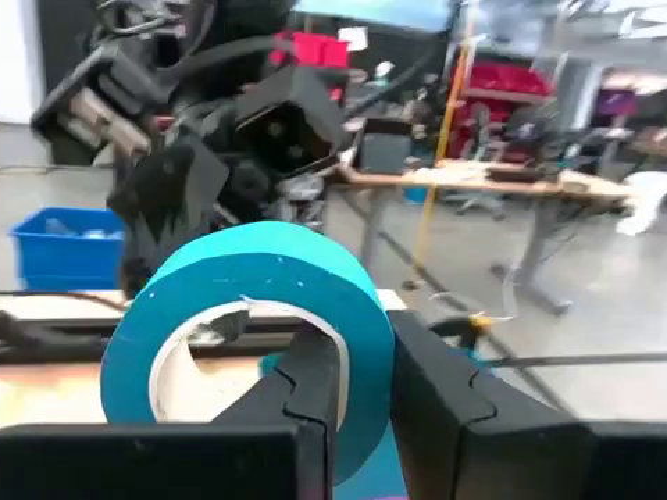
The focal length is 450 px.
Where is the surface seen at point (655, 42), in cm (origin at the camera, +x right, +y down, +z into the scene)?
(340.1, -220.1, 483.5)

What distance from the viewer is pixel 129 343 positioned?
0.270 ft

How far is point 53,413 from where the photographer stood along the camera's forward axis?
0.437 m

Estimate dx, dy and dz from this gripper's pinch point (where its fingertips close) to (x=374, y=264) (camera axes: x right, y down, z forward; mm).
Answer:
(273, 82, 3000)

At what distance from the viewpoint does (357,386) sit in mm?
88

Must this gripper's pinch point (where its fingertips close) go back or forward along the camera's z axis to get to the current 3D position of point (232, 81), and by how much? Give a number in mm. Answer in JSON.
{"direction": "forward", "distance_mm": 167}

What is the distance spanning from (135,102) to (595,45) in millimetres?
5885

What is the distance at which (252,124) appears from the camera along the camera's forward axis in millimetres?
239

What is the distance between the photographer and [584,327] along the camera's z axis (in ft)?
8.658

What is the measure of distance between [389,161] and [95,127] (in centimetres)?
204.1

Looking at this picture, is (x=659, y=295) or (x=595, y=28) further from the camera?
(x=595, y=28)

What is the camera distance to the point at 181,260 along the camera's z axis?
0.274ft

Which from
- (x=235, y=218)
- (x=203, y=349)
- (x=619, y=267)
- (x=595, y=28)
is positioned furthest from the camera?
(x=595, y=28)

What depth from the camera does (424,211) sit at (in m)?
4.515

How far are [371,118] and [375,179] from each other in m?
0.282

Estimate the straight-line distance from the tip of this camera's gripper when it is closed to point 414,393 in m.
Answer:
0.033

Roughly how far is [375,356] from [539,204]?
307.1 centimetres

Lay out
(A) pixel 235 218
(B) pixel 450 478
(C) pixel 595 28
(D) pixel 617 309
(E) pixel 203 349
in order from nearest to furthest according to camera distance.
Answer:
1. (B) pixel 450 478
2. (A) pixel 235 218
3. (E) pixel 203 349
4. (D) pixel 617 309
5. (C) pixel 595 28

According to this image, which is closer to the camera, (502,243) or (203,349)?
(203,349)

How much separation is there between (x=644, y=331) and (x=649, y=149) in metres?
3.408

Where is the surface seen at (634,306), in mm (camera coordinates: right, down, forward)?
(1972, 370, 2988)

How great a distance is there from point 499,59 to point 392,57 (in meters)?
1.203

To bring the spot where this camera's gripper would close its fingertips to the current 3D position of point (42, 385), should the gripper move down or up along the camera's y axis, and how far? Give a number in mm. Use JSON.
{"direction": "down", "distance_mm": 130}

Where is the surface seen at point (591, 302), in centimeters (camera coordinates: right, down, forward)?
(168.9, 34.2, 298.2)

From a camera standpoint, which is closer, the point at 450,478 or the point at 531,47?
the point at 450,478

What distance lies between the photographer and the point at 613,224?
4875mm

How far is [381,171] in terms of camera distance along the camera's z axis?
218.8cm
